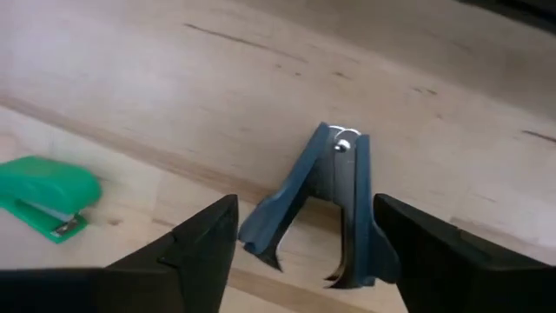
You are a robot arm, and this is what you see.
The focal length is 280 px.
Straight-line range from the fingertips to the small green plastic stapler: 103 millimetres.
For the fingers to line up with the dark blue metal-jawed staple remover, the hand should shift 11 millimetres to the right.
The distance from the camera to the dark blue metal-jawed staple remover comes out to 97 millimetres.
